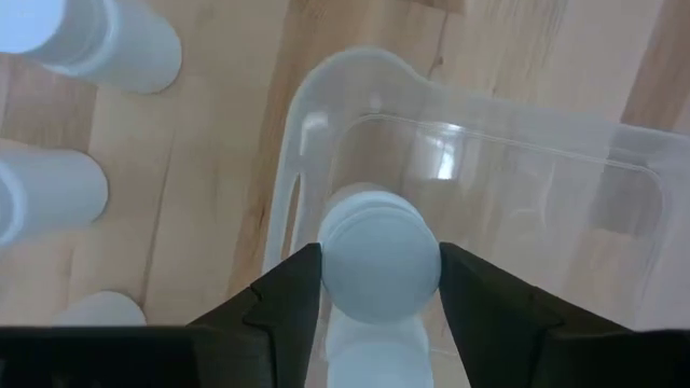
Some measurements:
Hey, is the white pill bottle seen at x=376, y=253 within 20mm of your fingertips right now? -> yes
